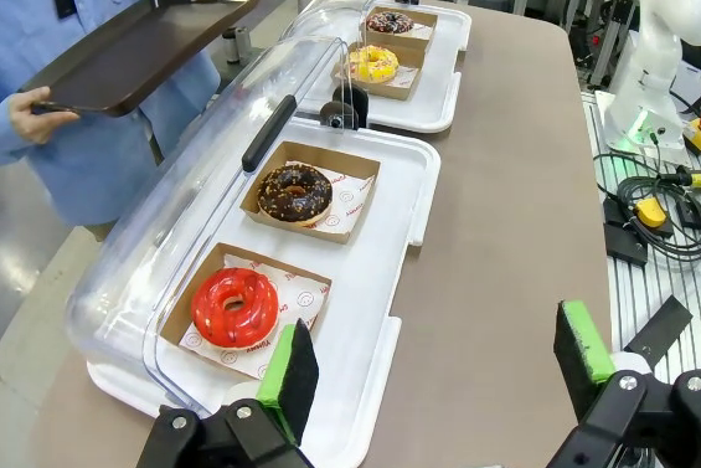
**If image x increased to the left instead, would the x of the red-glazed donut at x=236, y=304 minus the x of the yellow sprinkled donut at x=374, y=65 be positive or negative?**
positive

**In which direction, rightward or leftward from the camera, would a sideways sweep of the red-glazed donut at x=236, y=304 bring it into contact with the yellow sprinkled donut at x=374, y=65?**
rightward

